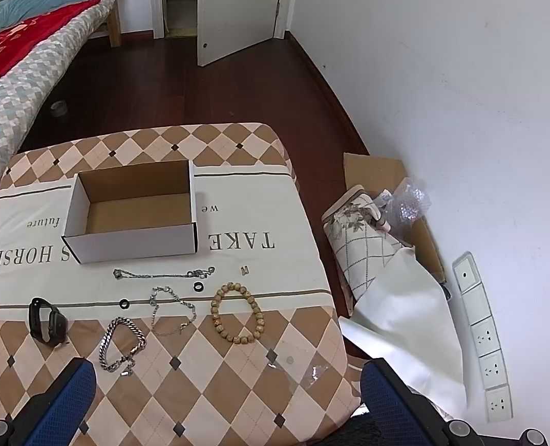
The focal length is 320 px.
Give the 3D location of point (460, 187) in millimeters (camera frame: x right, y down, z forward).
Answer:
(520, -116, 771)

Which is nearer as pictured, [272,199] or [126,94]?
[272,199]

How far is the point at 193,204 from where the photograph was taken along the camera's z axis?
399mm

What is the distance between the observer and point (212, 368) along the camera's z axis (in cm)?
34.9

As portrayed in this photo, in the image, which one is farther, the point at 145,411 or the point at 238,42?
the point at 238,42

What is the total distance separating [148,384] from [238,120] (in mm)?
1246

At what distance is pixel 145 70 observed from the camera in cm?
159.1

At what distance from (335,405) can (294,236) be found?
255 mm

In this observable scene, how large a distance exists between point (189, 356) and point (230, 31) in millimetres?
1898

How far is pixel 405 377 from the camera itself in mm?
632

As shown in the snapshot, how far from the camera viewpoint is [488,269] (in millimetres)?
668

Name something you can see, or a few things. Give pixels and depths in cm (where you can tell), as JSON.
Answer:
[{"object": "thin silver chain", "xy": [162, 274]}, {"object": "black watch", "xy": [47, 320], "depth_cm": 33.2}, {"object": "power strip", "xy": [483, 336], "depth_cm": 64.7}, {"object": "cloth-covered table", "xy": [220, 383], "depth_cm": 33.9}, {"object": "thick silver bracelet", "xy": [122, 344]}, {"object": "wooden bead bracelet", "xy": [236, 314]}]

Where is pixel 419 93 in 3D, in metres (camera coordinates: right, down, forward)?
(0.482, -0.434, 0.901)

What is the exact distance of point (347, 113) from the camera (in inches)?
55.79

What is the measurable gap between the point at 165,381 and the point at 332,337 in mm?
224

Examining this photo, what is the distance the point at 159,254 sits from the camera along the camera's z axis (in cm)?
41.9

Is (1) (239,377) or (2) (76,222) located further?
(2) (76,222)

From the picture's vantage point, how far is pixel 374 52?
3.649 feet
